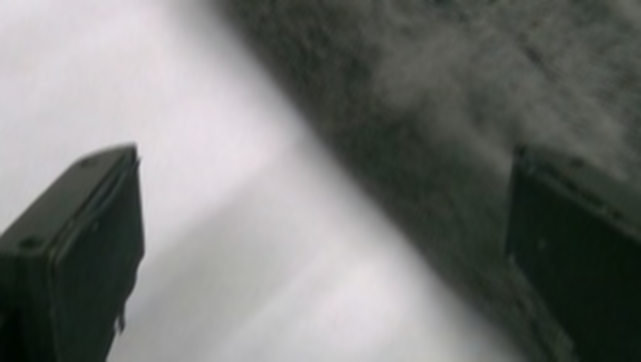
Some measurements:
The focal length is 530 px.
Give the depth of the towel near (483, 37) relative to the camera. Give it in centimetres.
~17.3 centimeters

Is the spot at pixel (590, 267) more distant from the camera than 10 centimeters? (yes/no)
No

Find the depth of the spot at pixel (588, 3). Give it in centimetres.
~18.8 centimeters

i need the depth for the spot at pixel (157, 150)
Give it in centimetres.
~14.5 centimeters

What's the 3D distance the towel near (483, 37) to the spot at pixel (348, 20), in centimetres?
~4.7 centimeters

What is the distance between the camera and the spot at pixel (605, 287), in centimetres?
~8.0 centimeters

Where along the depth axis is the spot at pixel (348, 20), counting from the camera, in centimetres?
~15.6 centimeters

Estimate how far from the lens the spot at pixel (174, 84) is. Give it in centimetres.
~15.5 centimeters

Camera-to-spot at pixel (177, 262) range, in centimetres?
~13.4 centimeters

